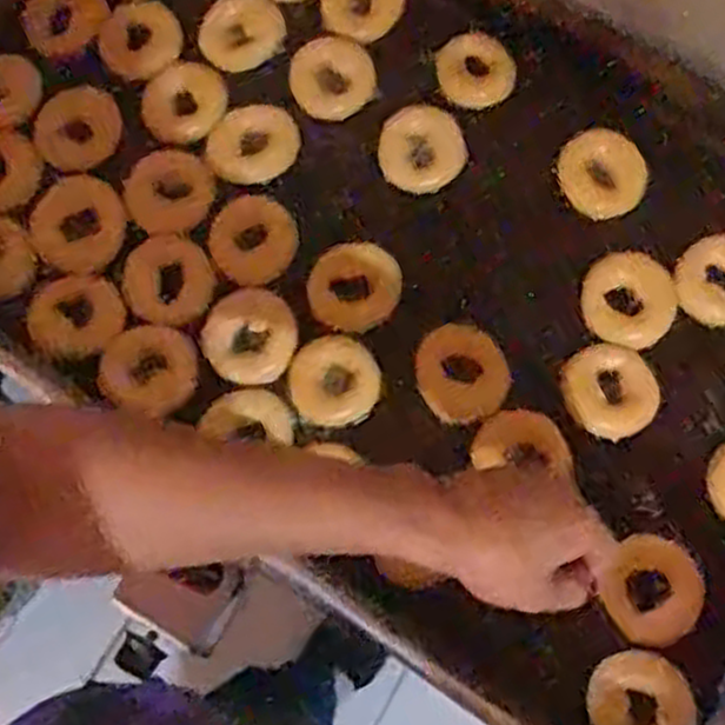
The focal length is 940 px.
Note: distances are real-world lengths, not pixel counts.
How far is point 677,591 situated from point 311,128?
0.486 metres

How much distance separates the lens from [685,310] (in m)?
0.749

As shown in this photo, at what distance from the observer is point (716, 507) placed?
2.351 ft

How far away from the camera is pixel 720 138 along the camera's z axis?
0.743 meters

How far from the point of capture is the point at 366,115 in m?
0.829

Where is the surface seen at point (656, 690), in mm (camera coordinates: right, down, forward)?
(212, 234, 691)

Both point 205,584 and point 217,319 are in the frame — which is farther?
point 205,584

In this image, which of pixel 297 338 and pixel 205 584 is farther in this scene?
pixel 205 584

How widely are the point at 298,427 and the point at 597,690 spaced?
0.300m

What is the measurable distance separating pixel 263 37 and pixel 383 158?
0.544 feet

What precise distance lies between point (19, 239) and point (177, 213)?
140mm

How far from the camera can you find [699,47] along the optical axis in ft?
2.382

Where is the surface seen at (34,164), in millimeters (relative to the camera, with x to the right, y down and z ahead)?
(-286, -175, 836)

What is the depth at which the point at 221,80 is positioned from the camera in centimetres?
85.7

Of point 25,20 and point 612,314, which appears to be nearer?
point 612,314

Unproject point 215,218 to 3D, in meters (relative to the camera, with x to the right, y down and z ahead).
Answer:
(-0.125, -0.125, 0.812)

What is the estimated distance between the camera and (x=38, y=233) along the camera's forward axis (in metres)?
0.844

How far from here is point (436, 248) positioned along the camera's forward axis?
80.9cm

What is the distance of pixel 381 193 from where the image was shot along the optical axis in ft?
2.647

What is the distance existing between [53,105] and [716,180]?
0.575 metres

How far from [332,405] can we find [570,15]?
0.385 meters
